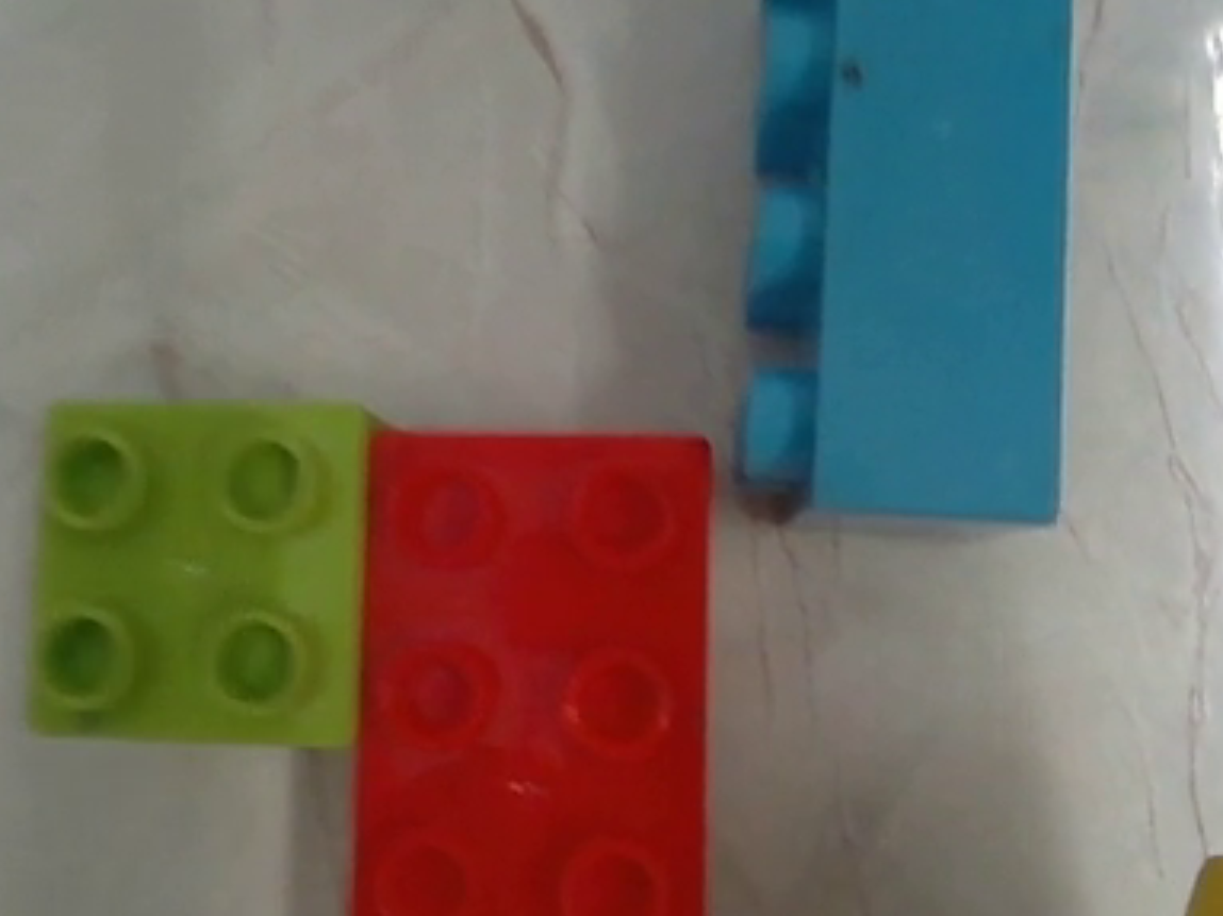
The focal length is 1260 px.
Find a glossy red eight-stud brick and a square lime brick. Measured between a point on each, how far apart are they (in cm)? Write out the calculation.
Glossy red eight-stud brick: at (528, 796), depth ≈ 11.1 cm
Square lime brick: at (196, 569), depth ≈ 11.5 cm
Gap in the image plane ≈ 3.6 cm
Depth gap = 11.5 − 11.1 = 0.4 cm
Straight-line distance = √(gap in the image plane² + depth gap²) = √(3.6² + 0.4²) = 3.6 cm
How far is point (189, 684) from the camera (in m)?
0.114
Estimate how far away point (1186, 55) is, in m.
0.131
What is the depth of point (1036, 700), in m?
0.125
